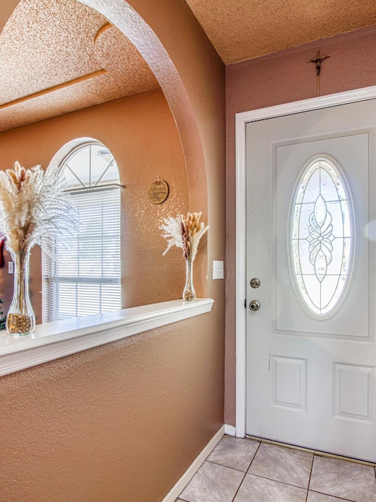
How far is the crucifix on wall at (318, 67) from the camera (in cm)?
197.8
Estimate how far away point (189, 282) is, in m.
1.875
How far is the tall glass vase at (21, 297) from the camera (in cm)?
94.2
